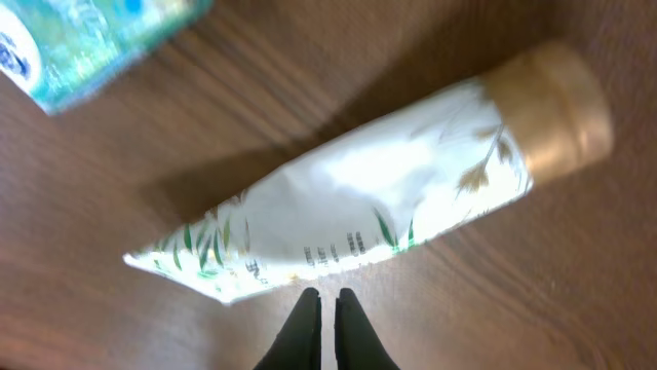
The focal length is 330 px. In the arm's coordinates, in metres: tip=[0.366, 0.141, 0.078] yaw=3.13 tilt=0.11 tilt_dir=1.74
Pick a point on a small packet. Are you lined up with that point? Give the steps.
Small packet: pixel (72, 40)
Going straight down, the gripper lands at: (323, 201)
Offset right in the image ≈ -0.084 m
Offset up in the image ≈ 0.062 m
Image right, in the arm's axes = (cos(yaw), sin(yaw)) = (cos(3.13), sin(3.13)) = (-1.000, 0.012)
Image up, in the arm's axes = (-sin(yaw), cos(yaw)) = (-0.012, -1.000)
Move = offset right * image right + offset up * image up = -0.084 * (-1.000, 0.012) + 0.062 * (-0.012, -1.000) = (0.083, -0.063) m
New position = tip + move = (0.366, 0.141) + (0.083, -0.063) = (0.449, 0.078) m
Length of the move = sqrt(0.083^2 + (-0.063)^2) = 0.104 m
Lined up (within 0.02 m)? 0.104 >= 0.02, so no
